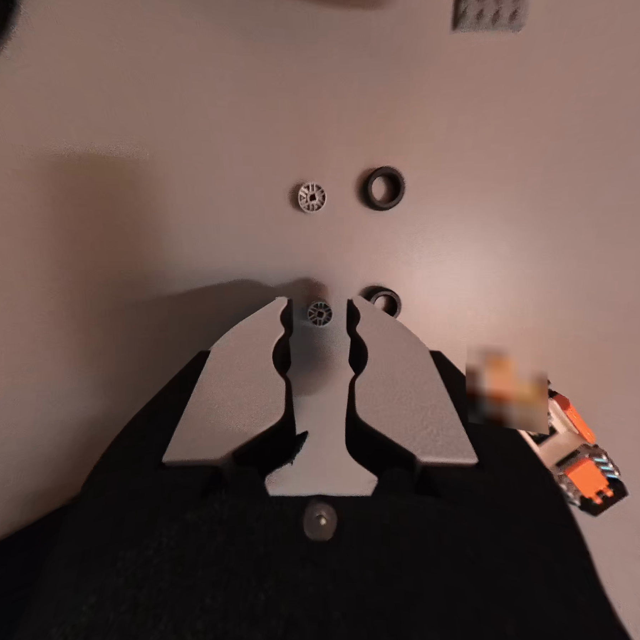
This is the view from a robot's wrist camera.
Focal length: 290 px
Which is nearer to us in this shot, pixel <209, 635> or pixel <203, 117>?
A) pixel <203, 117>
B) pixel <209, 635>
B

Out of pixel <296, 453> and pixel <306, 112>, which one is the farther away?
A) pixel <296, 453>
B) pixel <306, 112>
A

Find the distance between pixel <451, 138> and the camera.
A) 15 centimeters
B) 8 centimeters
C) 30 centimeters
D) 59 centimeters
A

Of pixel <485, 318> and pixel <236, 586>, which has the smaller depth?
A) pixel <236, 586>
B) pixel <485, 318>
A

